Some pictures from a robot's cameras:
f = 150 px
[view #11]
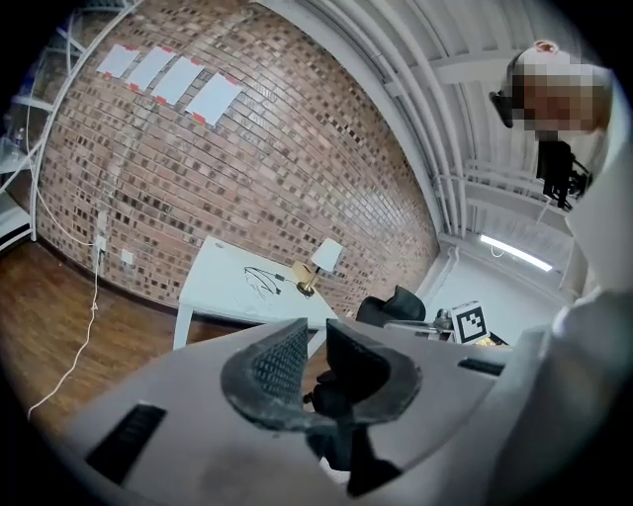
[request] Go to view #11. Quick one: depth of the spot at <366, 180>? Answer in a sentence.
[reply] Along the camera's viewing axis, the spot at <366, 180> is 49.2 inches out.
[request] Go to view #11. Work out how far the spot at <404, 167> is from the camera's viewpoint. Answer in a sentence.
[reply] The spot at <404, 167> is at a depth of 56.2 inches.
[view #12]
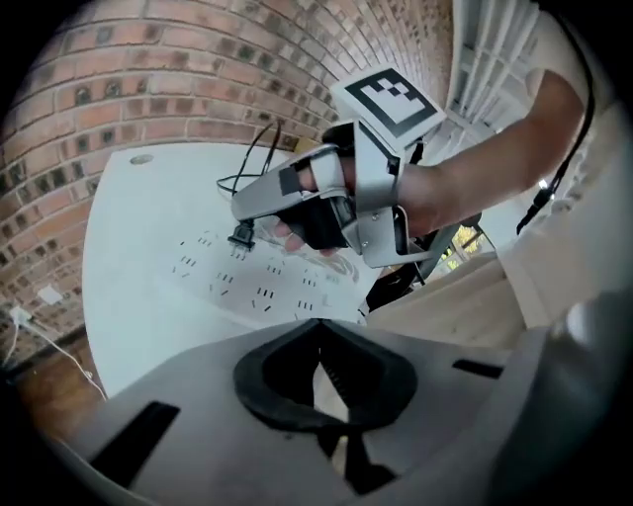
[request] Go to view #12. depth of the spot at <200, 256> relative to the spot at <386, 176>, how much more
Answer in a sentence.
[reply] Compared with the spot at <386, 176>, the spot at <200, 256> is farther from the lens by 2.4 inches.
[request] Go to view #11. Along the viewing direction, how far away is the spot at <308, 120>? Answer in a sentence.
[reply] Along the camera's viewing axis, the spot at <308, 120> is 32.6 inches out.
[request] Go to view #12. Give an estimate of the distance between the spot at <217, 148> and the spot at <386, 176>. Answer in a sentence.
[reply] In the real scene, the spot at <217, 148> and the spot at <386, 176> are separated by 19.4 inches, point to point.
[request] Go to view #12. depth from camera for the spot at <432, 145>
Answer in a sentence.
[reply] Measured from the camera, the spot at <432, 145> is 90.4 inches away.
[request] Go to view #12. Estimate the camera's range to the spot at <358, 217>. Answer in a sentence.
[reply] Measured from the camera, the spot at <358, 217> is 4.5 inches away.
